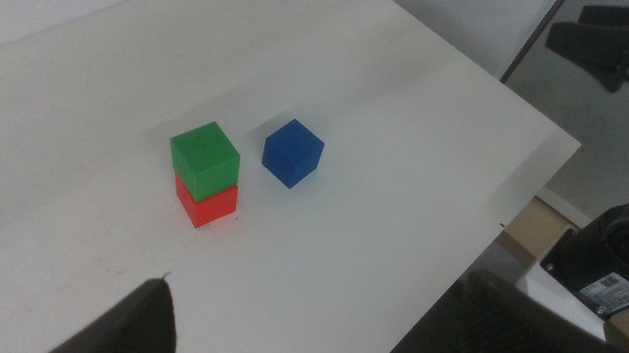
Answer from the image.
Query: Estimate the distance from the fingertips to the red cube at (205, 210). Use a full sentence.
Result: The straight-line distance between the gripper tips and the red cube at (205, 210) is 39.4 cm.
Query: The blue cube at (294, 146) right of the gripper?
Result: No
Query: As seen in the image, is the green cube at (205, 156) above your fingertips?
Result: Yes.
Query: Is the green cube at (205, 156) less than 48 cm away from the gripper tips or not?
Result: Yes
